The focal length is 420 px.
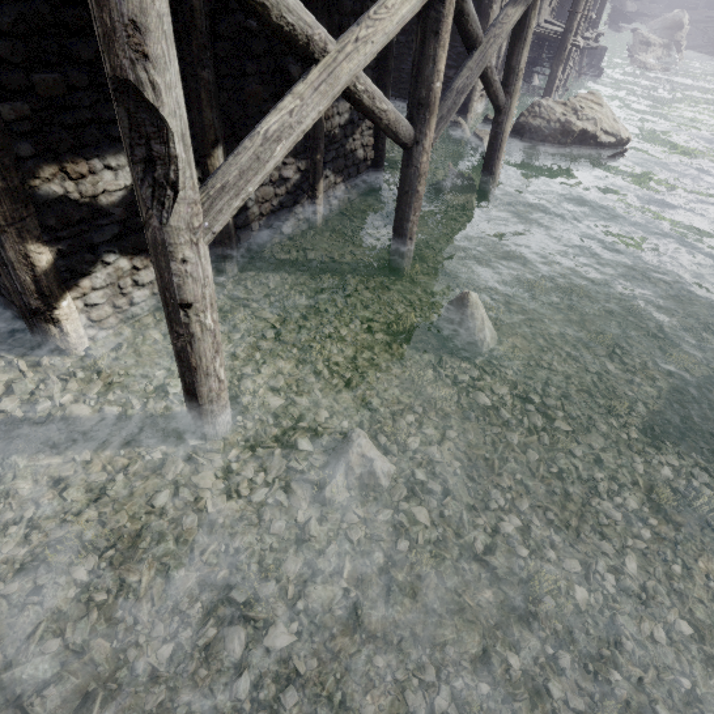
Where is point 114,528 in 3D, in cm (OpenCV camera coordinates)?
(-227, 162, 397)

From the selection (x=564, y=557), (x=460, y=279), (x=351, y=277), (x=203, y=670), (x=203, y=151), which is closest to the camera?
(x=203, y=670)

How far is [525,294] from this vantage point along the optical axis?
806 cm

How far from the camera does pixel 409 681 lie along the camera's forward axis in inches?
132

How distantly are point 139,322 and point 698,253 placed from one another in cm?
1272

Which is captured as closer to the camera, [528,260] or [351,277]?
[351,277]

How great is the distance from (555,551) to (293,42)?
5631 mm

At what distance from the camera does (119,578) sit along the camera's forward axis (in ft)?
12.0

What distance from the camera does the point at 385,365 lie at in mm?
6121

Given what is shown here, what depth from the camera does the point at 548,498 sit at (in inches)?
189

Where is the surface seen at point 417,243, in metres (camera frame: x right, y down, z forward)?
(1.30, -2.37, 8.88)

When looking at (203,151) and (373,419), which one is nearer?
(373,419)

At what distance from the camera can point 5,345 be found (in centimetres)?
530

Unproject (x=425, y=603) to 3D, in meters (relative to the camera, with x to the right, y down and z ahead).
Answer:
(0.65, 2.31, 3.82)

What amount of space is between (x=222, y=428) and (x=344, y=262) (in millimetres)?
4288

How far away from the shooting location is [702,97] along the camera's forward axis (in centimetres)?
2601

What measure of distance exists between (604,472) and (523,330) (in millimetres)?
2833

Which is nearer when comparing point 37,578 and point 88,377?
point 37,578

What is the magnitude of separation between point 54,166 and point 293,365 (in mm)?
3338

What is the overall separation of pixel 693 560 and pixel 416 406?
3.52m

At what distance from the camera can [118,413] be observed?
16.0 ft

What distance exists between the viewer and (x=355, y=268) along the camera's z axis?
7863mm

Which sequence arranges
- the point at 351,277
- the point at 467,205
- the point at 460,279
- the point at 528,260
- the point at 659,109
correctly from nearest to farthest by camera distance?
the point at 351,277 → the point at 460,279 → the point at 528,260 → the point at 467,205 → the point at 659,109
